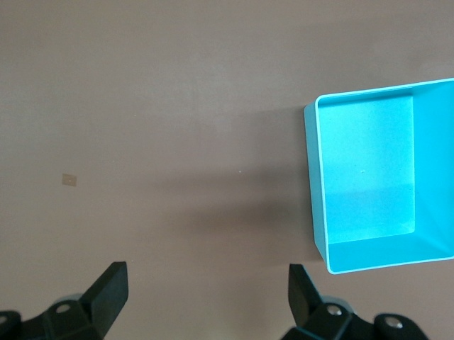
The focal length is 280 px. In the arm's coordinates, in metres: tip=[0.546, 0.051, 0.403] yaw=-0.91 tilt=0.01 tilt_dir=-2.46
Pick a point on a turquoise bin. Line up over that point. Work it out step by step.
Turquoise bin: at (312, 184)
Going straight down, the gripper lands at: (221, 175)
Gap right in the image ≈ 0.182 m
Gap up in the image ≈ -0.019 m
Image right, in the arm's axes = (cos(yaw), sin(yaw)) = (cos(-0.91), sin(-0.91)) = (0.614, -0.790)
Image up, in the arm's axes = (-sin(yaw), cos(yaw)) = (0.790, 0.614)
Move = gap right × image right + gap up × image up = 0.182 × (0.614, -0.790) + (-0.019) × (0.790, 0.614) = (0.097, -0.155) m
Target = tip + move = (0.546, 0.051) + (0.097, -0.155) = (0.643, -0.104) m
Distance to move = √(0.097² + (-0.155)²) = 0.183 m
Lined up already (within 0.02 m)? 0.183 ≥ 0.02, so no
